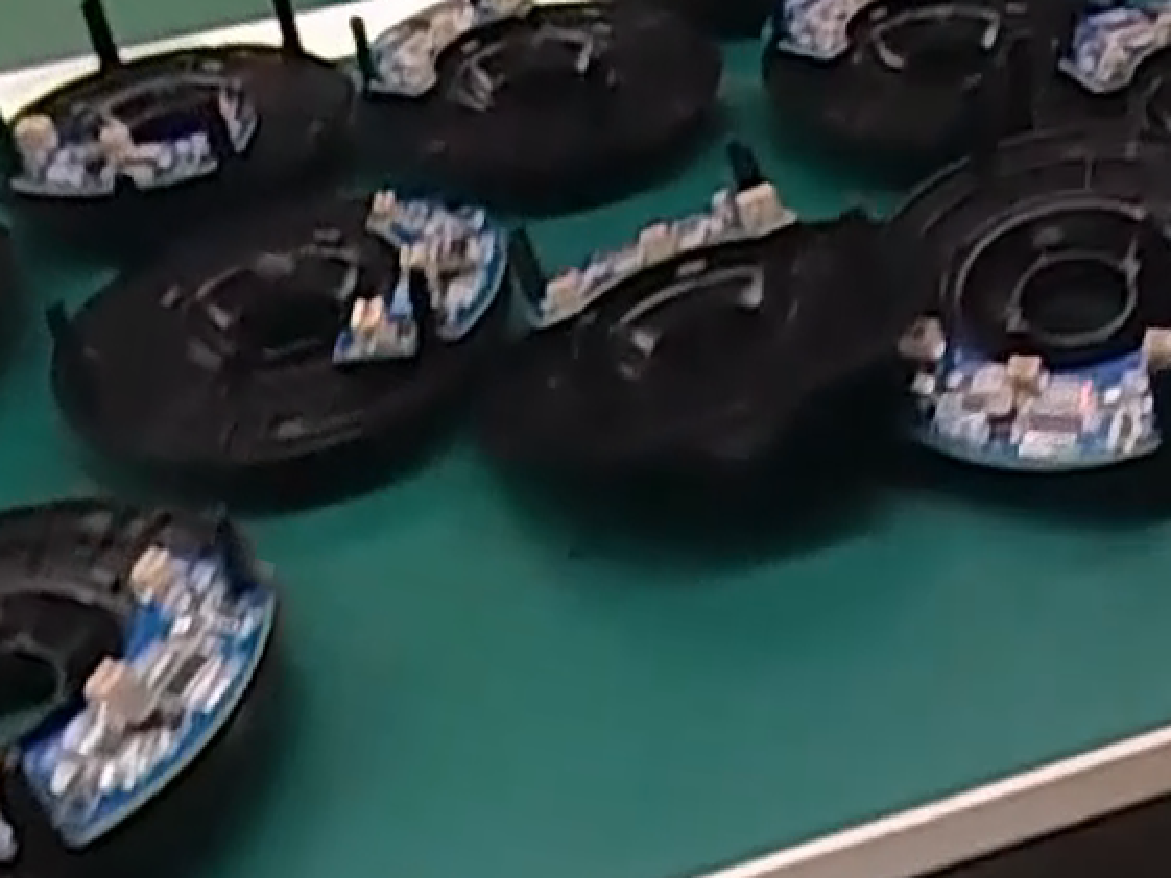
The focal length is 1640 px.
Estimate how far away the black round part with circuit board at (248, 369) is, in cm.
37.4
